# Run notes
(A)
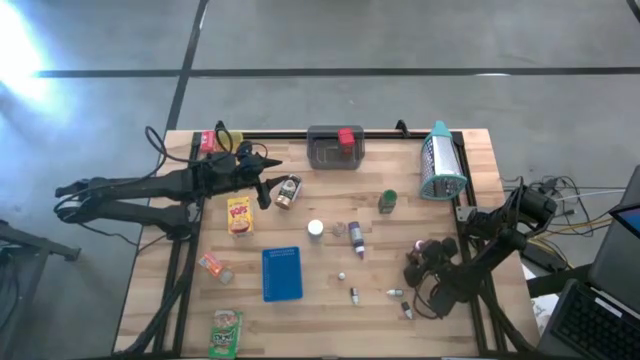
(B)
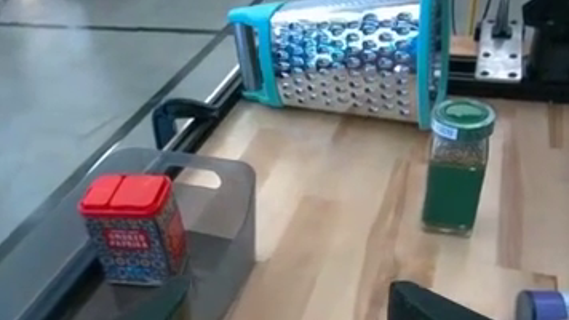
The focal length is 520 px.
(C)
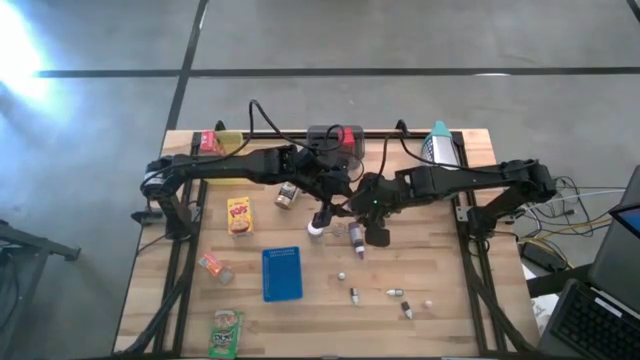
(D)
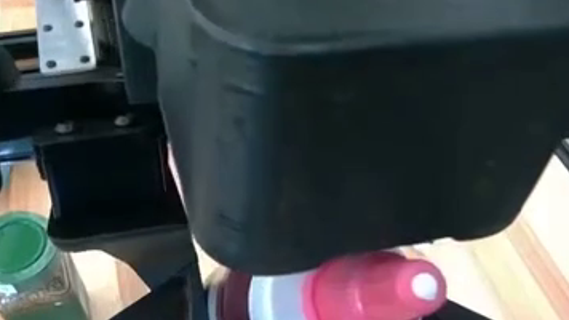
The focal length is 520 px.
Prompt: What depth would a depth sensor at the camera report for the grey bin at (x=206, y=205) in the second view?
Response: Its depth is about 0.453 metres.

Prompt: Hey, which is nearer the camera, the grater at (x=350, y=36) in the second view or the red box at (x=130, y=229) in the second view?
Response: the red box

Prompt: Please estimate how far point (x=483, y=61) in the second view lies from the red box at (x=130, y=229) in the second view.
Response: Around 0.487 metres.

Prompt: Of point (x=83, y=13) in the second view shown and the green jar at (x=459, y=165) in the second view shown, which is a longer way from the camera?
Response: Point (x=83, y=13) in the second view shown is further.

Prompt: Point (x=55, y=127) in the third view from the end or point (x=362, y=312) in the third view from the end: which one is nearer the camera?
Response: That would be point (x=362, y=312) in the third view from the end.

